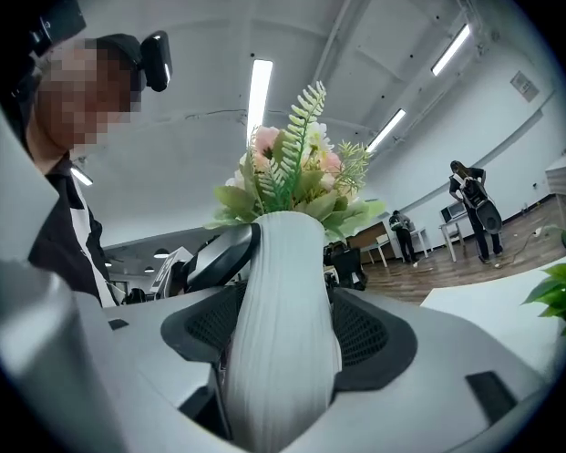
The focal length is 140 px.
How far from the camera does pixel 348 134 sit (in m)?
2.808

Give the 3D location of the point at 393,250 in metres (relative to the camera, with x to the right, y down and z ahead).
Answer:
(3.726, 0.831, 3.891)

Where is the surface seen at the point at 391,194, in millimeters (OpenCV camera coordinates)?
(3383, -974, 3561)

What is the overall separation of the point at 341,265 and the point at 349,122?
302.6 cm

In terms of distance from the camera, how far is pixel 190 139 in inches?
79.40

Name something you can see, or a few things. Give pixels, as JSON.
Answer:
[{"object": "vase", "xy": [277, 330]}, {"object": "flowers", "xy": [296, 180]}]

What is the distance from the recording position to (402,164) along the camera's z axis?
9.664 ft

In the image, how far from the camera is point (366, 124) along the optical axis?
250.8 cm

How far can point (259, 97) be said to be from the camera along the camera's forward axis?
1182 mm

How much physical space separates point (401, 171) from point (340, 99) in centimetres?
271.9

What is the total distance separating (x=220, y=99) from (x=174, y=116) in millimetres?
805

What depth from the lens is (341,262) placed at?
6.269 feet

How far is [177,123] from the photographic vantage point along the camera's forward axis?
1628mm

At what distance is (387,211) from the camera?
3818 millimetres
